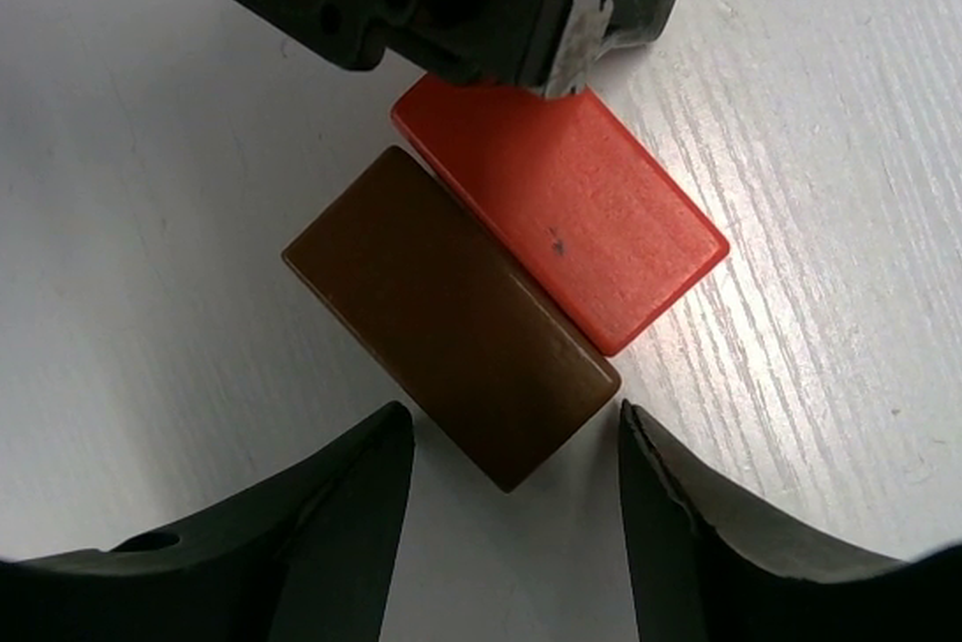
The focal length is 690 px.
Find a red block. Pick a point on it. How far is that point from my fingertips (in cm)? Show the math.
Where the fingertips would meet: pixel (513, 421), depth: about 14.9 cm
Red block: pixel (561, 182), depth: about 12.1 cm
Ahead = object depth - fingertip depth = 12.1 - 14.9 = -2.8 cm
Right of the fingertips: about 0.9 cm
Down from the fingertips: about -4.5 cm
Total distance = sqrt(ahead^2 + right^2 + down^2) = sqrt((-2.8)^2 + 0.9^2 + (-4.5)^2) = 5.4 cm
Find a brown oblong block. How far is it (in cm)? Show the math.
Pixel: (446, 311)
Opposite edges: (340, 196), (565, 439)
Apparent size = sqrt((565 - 340)^2 + (439 - 196)^2) = 331 px
True size: about 5.9 cm
Distance = focal length * true size / apparent size = 690 * 5.9 / 331 = 12.3 cm
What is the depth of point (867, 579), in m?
0.042
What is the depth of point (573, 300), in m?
0.121
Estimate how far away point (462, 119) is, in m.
0.121
